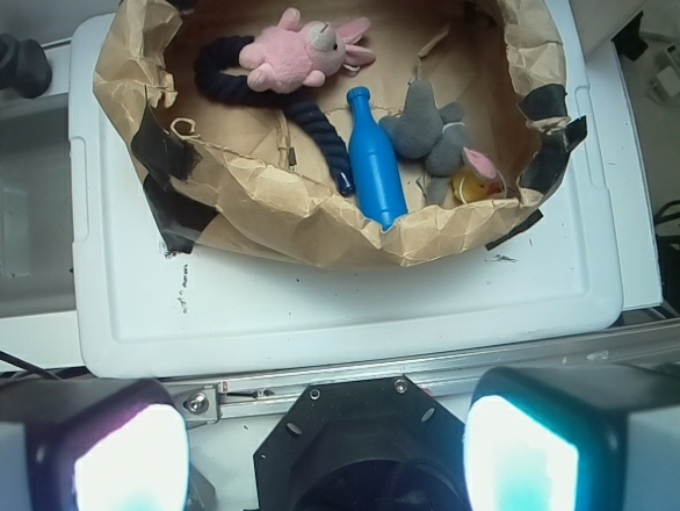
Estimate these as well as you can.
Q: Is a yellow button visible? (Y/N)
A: N
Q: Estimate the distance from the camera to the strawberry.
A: I don't see the strawberry anywhere in the frame.
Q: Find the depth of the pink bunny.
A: 257 mm
